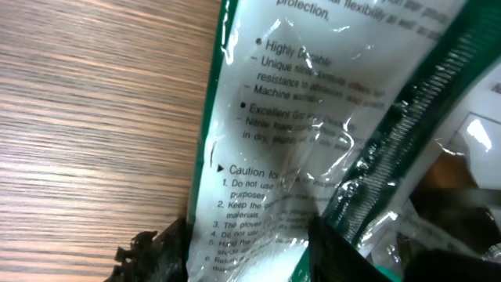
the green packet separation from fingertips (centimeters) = 6.3
